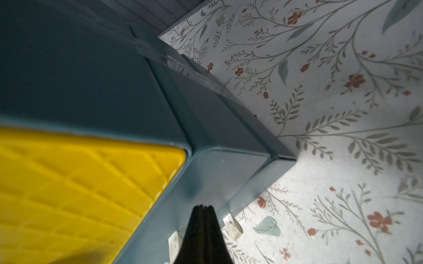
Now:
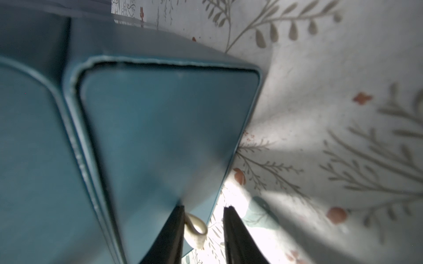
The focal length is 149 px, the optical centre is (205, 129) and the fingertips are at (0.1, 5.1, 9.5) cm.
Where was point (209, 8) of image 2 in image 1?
[273, 111]
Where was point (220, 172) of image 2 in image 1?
[248, 196]
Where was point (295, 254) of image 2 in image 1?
[285, 250]
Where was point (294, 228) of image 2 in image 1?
[289, 236]
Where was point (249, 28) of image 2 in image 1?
[294, 136]
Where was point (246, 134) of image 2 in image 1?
[275, 182]
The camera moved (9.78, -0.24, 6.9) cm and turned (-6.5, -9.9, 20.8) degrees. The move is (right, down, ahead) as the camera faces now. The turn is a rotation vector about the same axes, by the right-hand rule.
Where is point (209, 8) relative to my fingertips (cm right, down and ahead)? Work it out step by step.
Match in image 1: (273, 111)
Lens distortion: small
Without the rotation = (273, 111) rotated by (6.5, 9.9, -20.8) degrees = (293, 60)
Disparity in x = 293 − 209 = 84 px
Pixels from centre = 293 − 205 = 88 px
Depth = (focal length × move right − pixels from centre × move ahead) ÷ disparity = (149 × 9.78 − 88 × 6.9) ÷ 84 = (1457.22 − 607.2) ÷ 84 = 850.02 ÷ 84 = 10.1 cm
Right of the camera ≈ 0.3 cm
Down from the camera ≈ -7.7 cm
Offset = (right, down, depth) − fingertips = (0.3, -7.7, 10.1) − (0.1, 5.1, 9.5) = (0.2, -12.8, 0.6) cm
Between the fingers? no
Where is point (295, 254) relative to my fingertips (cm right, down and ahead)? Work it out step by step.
Match in image 1: (285, 250)
Lens distortion: small
Without the rotation = (285, 250) rotated by (6.5, 9.9, -20.8) degrees = (353, 197)
Disparity in x = 353 − 295 = 58 px
Pixels from centre = 353 − 205 = 148 px
Depth = (focal length × move right − pixels from centre × move ahead) ÷ disparity = (149 × 9.78 − 148 × 6.9) ÷ 58 = (1457.22 − 1021.2) ÷ 58 = 436.02 ÷ 58 = 7.5 cm
Right of the camera ≈ 4.6 cm
Down from the camera ≈ 5.9 cm
Offset = (right, down, depth) − fingertips = (4.6, 5.9, 7.5) − (0.1, 5.1, 9.5) = (4.5, 0.8, -2.0) cm
Between the fingers? maybe
